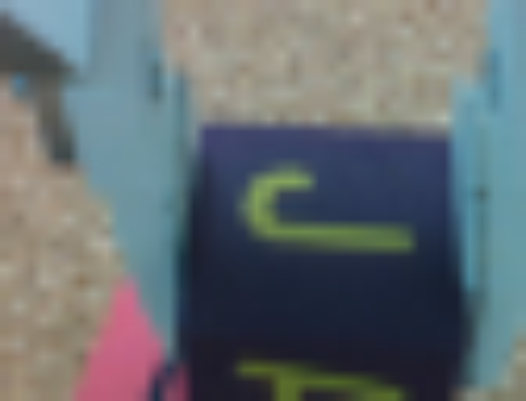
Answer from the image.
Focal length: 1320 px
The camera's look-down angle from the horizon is 45 degrees.
